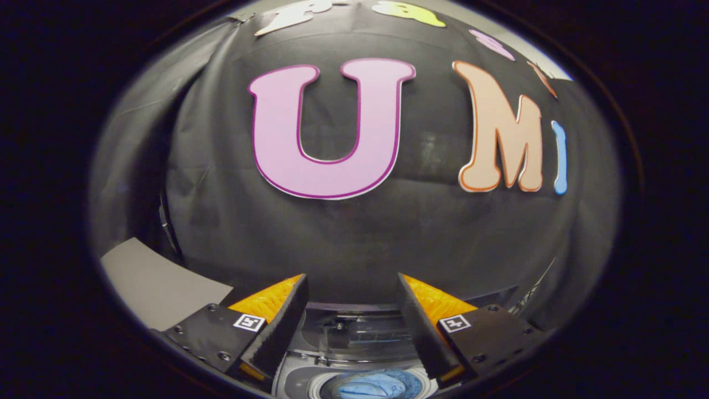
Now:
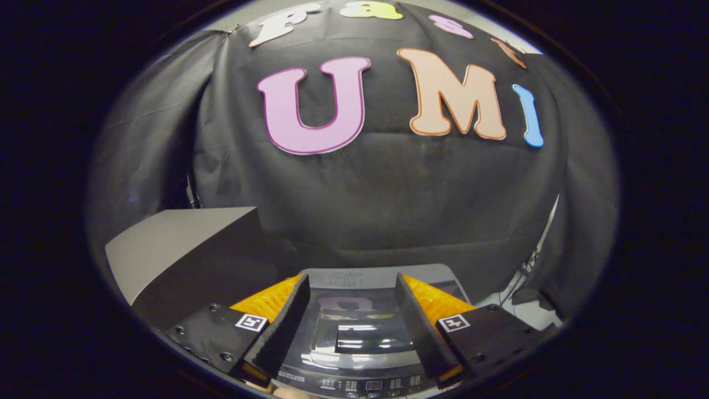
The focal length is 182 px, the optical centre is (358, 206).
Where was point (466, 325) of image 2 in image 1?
on the gripper
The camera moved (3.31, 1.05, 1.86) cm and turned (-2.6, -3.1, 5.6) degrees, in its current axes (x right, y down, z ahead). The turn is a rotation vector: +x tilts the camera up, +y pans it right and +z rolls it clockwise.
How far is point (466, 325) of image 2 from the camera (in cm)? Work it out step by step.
Same point in image 1: it moves with the camera, so can't triangulate
Estimated depth ≈ 5.6 cm
